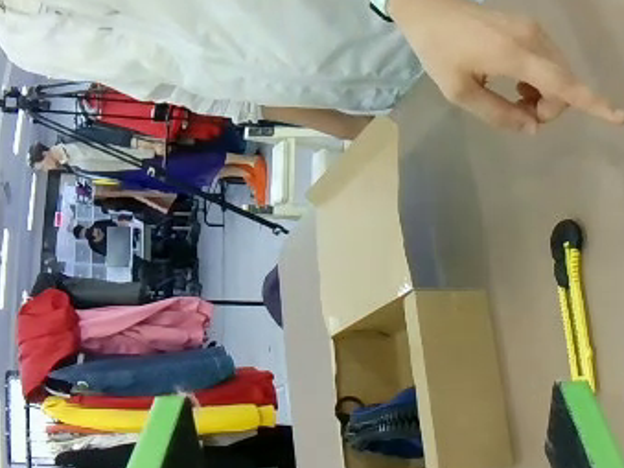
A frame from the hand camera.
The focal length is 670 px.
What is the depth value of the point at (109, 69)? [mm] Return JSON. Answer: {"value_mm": 752}
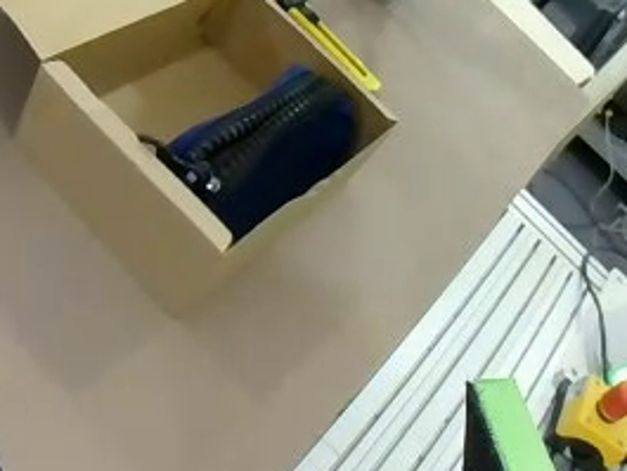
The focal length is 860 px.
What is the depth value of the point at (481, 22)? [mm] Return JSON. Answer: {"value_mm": 1069}
